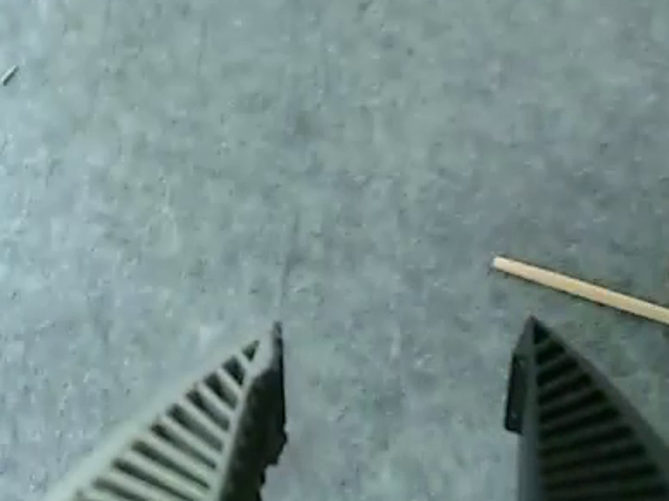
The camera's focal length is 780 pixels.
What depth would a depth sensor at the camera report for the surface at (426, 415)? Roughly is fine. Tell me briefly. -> Its depth is about 12 inches.
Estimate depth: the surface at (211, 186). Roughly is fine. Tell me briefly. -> The depth is 13 inches.
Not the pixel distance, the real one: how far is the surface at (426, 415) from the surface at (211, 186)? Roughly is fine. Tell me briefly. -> Approximately 5 inches.
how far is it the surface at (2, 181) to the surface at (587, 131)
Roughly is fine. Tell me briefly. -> I get 10 inches.
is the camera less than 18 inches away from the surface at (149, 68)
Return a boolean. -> True
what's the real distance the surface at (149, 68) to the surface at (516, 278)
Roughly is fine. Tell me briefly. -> About 7 inches, straight-line.
